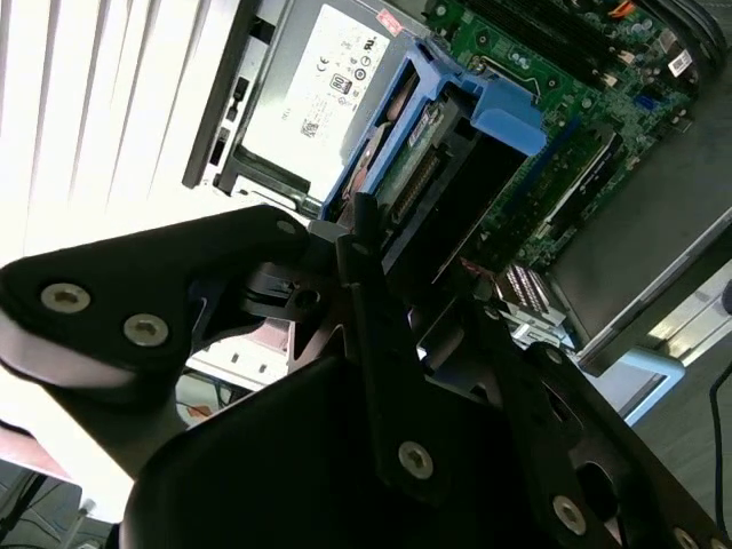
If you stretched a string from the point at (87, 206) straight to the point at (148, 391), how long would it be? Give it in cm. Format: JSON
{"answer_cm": 52.7}
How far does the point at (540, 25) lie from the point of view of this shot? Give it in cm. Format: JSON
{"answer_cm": 37.2}
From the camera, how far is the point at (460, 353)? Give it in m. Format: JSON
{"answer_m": 0.117}
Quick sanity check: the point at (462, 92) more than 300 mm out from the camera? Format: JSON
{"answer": false}
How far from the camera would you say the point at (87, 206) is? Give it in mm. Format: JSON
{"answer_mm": 504}
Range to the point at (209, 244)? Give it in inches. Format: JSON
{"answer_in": 3.6}
